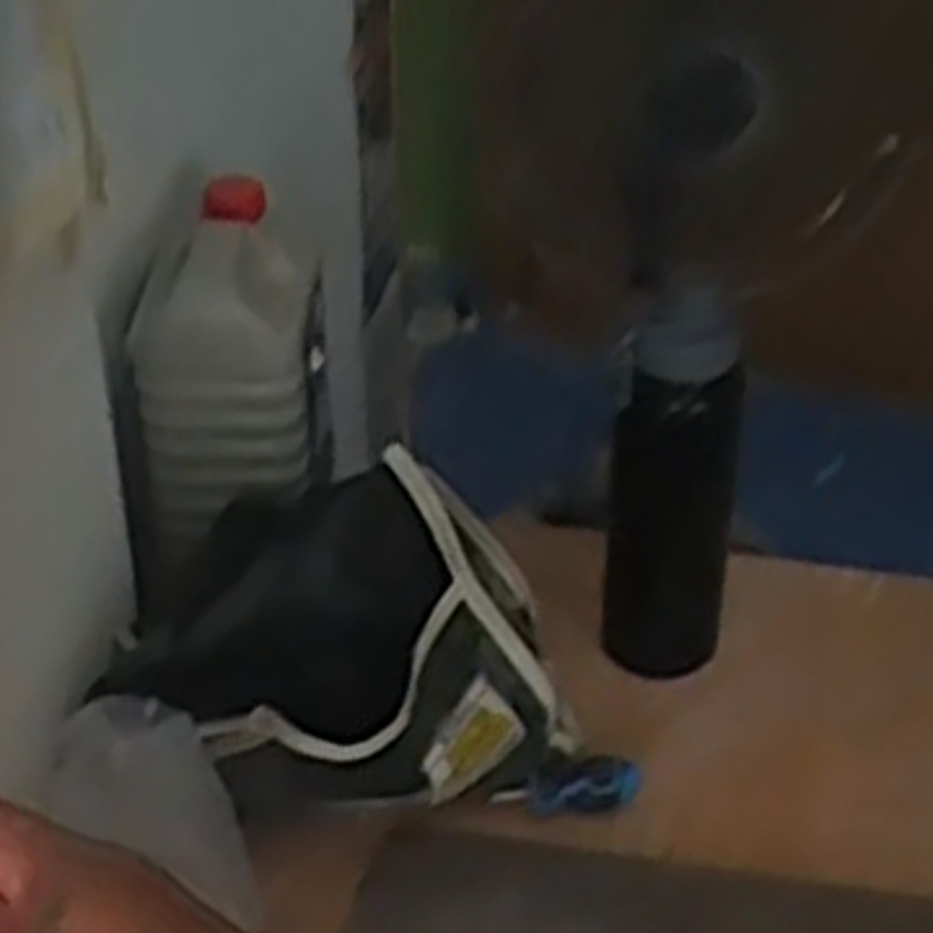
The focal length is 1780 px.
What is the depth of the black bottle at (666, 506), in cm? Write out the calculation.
Edges: (689, 289), (653, 679)
Physical size ≈ 24.4 cm
Size in the image = sqrt((689 - 653)^2 + (679 - 289)^2) = 392 px
Distance = focal length * physical size / size in the image = 1780 * 24.4 / 392 = 110.8 cm
